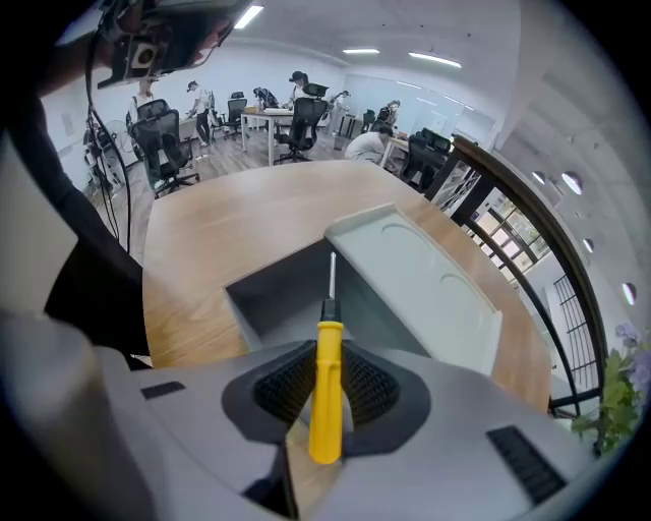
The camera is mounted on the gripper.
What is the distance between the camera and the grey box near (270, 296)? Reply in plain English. Roughly 0.189 m from the viewpoint.
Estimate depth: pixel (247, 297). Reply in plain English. Roughly 0.167 m.
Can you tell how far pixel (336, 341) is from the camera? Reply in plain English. The camera is 0.111 m from pixel (336, 341).
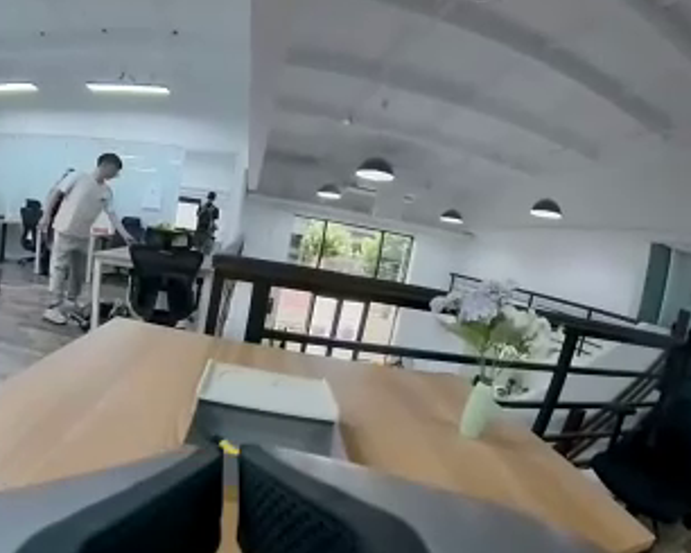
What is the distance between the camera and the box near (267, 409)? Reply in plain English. Roughly 0.538 m from the viewpoint.
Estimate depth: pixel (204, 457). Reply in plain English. Roughly 0.091 m.
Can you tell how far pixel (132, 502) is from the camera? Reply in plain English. The camera is 0.058 m from pixel (132, 502).
